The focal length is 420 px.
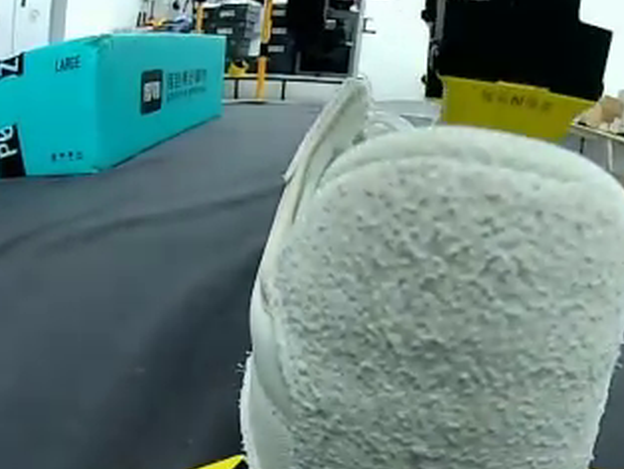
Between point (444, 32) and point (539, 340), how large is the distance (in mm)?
70

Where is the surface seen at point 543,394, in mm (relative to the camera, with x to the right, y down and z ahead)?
(34, 24, 53)

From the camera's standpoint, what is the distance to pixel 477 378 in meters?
0.054

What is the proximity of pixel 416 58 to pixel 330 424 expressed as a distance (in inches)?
124.75

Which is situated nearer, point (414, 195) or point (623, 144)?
point (414, 195)

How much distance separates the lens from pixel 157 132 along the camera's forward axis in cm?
55.0

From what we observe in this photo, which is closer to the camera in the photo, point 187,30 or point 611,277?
point 611,277

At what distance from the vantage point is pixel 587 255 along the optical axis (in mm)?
49

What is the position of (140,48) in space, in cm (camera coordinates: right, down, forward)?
(-22.0, -23.4, 45.6)

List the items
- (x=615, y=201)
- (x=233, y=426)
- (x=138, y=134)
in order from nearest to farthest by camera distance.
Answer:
(x=615, y=201) < (x=233, y=426) < (x=138, y=134)

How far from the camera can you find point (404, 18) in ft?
8.998

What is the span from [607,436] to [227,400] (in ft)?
0.526

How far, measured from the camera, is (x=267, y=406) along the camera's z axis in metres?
0.073

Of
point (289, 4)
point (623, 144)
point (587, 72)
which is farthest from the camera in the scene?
point (623, 144)

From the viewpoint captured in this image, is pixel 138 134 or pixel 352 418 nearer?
pixel 352 418

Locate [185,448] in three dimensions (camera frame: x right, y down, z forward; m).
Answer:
(-0.048, 0.073, 0.131)

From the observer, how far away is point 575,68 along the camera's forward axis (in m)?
0.076

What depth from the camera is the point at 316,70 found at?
2.671 m

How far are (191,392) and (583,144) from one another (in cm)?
333.1

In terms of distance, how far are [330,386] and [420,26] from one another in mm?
3197

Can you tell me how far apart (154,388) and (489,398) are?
0.143 meters

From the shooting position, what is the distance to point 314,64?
2.668 meters

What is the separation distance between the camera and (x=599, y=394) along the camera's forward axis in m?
0.053
